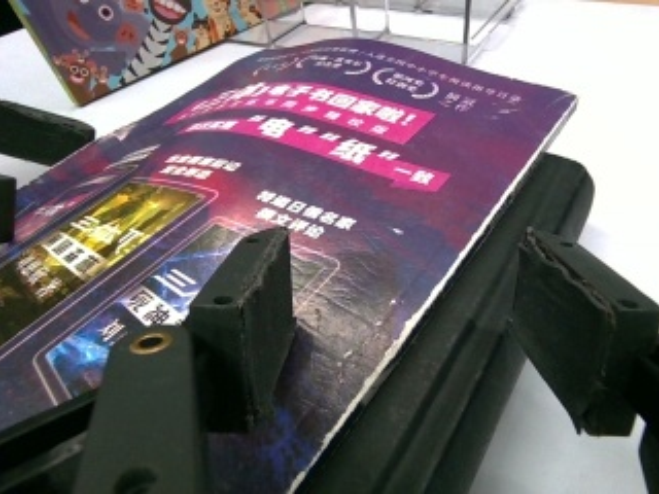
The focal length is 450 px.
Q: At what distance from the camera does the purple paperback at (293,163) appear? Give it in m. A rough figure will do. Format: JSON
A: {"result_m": 0.16}
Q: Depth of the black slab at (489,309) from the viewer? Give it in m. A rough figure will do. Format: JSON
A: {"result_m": 0.12}
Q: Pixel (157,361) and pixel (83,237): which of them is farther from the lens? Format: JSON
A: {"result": "pixel (83,237)"}
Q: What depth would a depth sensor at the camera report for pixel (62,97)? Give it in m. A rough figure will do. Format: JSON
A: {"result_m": 0.34}
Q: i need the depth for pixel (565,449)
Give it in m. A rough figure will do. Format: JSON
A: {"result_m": 0.12}
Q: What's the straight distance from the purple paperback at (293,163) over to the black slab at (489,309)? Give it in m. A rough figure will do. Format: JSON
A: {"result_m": 0.08}
